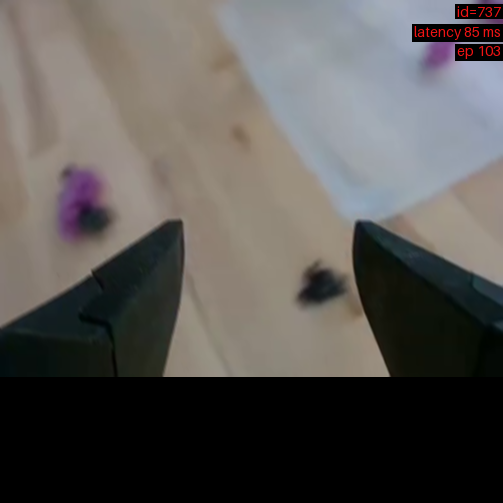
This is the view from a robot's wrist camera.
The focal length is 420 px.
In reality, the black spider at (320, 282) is 2.2 centimetres wide.
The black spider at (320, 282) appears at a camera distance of 25.1 centimetres.
